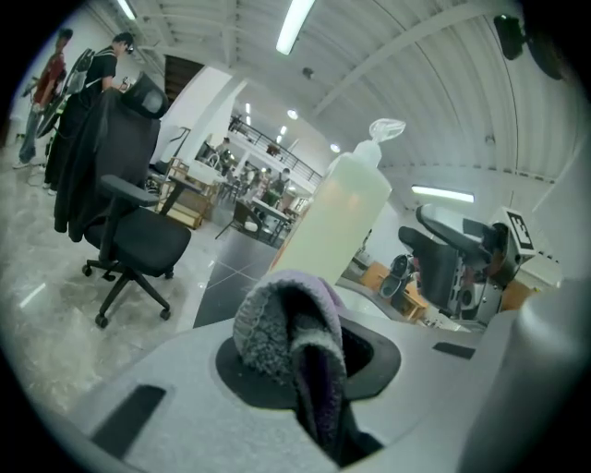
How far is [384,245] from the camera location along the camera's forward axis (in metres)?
4.220

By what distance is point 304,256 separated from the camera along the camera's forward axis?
0.170m

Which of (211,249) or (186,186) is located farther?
(211,249)

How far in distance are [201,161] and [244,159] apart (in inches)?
170.33

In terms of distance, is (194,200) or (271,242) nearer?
(194,200)

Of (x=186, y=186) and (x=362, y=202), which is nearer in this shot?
(x=362, y=202)

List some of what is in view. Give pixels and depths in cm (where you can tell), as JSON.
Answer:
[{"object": "bottle", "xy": [339, 213], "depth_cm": 15.6}, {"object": "cloth", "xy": [283, 323]}]

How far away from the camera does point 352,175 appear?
14.6cm

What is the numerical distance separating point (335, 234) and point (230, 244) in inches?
10.88

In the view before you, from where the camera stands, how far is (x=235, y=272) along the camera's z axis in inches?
9.21

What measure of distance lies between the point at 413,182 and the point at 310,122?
8.489 feet

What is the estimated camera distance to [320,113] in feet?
7.348

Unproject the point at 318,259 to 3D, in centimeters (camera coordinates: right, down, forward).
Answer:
(2.1, 2.7, 17.0)

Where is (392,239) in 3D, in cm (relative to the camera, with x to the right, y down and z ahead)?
(293.2, 8.6, 401.9)

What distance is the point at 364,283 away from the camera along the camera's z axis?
389.1 centimetres

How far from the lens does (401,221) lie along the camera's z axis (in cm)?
399.1

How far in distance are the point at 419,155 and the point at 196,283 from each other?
3.643m

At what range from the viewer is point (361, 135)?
2314mm
